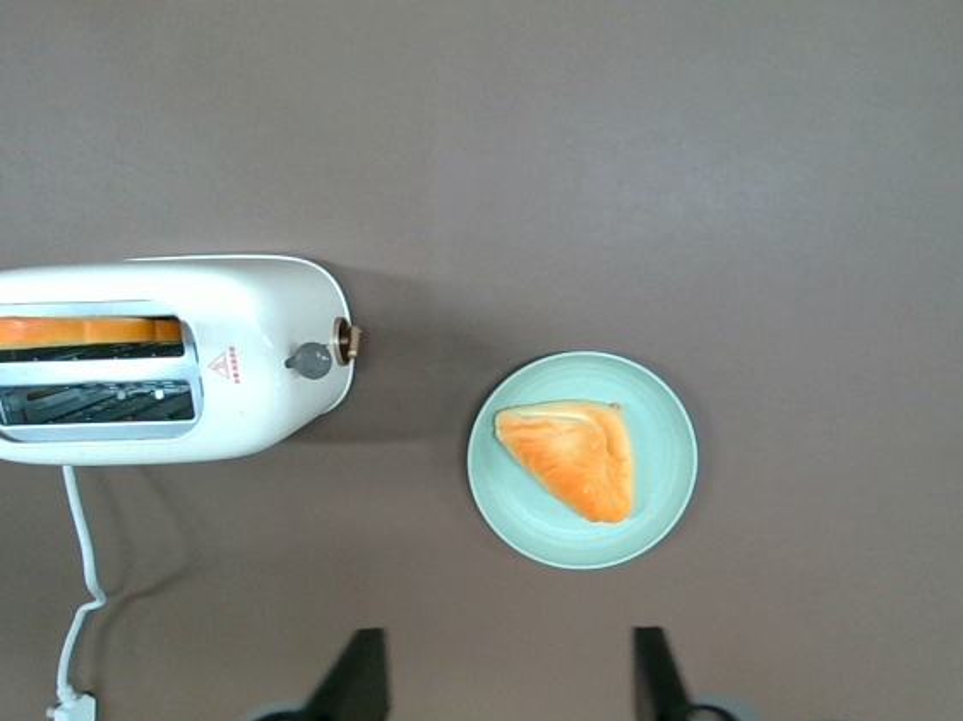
- For a 40 centimeters opening, is the pale green plate narrow enough? Write 1 for yes and 0 for no.
- 1
- What's the depth of the plug in this frame?
- 64.2 centimeters
- quick check: the pale green plate or the toaster closer to cam?
- The toaster
